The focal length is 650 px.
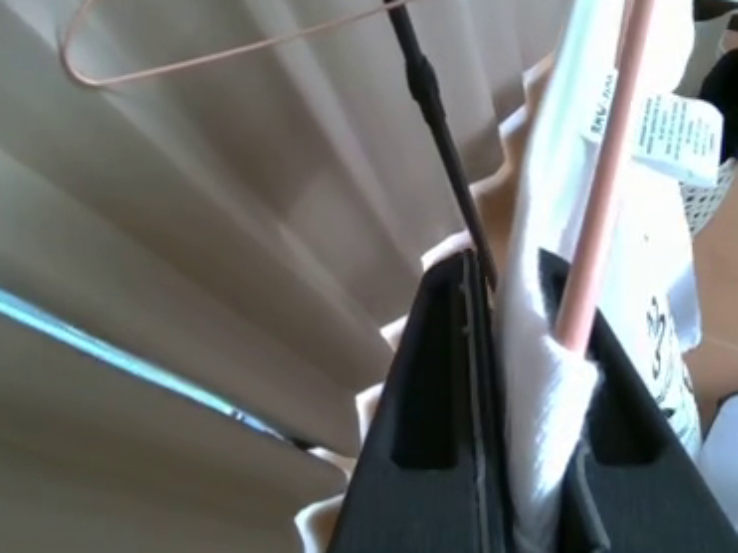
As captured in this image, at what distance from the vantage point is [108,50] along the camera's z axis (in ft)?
2.086

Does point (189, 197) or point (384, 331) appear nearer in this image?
point (189, 197)

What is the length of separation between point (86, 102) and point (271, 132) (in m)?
0.253

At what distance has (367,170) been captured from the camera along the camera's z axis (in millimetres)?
1076

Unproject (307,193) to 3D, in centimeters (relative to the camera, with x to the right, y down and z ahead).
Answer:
(-8.6, -12.0, 96.7)

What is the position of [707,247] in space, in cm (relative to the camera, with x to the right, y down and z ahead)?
(72.6, -6.4, 131.3)

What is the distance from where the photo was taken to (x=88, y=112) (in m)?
0.643

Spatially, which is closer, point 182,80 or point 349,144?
point 182,80

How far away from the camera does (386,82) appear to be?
1.009 metres

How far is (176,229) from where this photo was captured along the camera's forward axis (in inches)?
30.97

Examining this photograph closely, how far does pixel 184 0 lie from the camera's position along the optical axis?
68.1cm

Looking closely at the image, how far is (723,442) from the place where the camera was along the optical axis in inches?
37.33

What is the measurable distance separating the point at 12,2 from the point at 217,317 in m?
0.453

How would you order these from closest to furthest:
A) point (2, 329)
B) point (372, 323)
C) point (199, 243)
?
point (2, 329), point (199, 243), point (372, 323)

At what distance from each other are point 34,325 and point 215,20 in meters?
0.360

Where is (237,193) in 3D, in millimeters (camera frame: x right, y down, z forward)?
(-161, -103, 843)

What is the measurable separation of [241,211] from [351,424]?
658 millimetres

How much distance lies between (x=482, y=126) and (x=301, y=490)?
2.711 feet

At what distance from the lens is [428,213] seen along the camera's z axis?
1333 millimetres

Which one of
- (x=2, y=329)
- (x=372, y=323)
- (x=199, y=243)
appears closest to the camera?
(x=2, y=329)

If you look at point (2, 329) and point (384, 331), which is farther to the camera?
point (384, 331)

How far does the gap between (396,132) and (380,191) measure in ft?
0.349

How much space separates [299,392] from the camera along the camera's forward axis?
114.4 cm
